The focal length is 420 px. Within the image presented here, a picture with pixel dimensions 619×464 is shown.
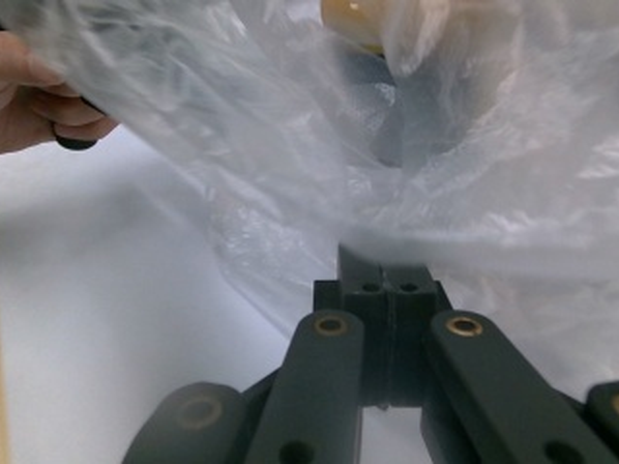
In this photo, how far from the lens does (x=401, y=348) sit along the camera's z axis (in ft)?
0.252

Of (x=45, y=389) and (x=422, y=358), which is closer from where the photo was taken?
(x=422, y=358)

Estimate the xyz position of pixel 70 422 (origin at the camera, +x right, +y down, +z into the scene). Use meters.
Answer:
(-0.109, 0.087, 0.198)

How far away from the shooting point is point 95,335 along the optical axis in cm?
23.1

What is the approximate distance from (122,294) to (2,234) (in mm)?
145

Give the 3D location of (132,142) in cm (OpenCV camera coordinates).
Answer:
(-15.3, -7.8, 37.4)

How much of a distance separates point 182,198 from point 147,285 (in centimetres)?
7.4

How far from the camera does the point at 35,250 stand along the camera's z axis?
29.9cm

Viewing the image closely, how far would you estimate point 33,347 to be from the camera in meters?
0.237

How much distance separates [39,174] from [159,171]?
4.87 inches

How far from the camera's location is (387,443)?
155 mm

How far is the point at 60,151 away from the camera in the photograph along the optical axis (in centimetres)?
39.4

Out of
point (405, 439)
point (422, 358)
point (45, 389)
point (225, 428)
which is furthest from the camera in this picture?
point (45, 389)

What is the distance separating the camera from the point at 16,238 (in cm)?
31.5

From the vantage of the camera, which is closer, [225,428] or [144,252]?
[225,428]

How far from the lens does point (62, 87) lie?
22.3 centimetres

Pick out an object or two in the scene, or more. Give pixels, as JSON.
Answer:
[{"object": "film", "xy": [552, 174]}, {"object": "bottle", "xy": [360, 20]}]
